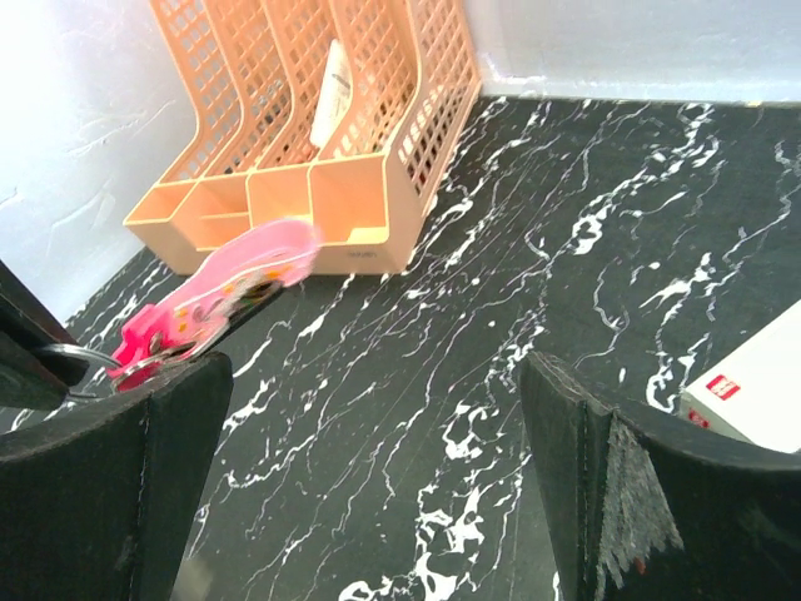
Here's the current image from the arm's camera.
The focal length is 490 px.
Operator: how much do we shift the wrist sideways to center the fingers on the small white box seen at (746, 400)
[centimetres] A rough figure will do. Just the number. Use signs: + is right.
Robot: +18
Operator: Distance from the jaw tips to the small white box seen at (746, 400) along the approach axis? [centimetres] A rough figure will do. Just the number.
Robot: 4
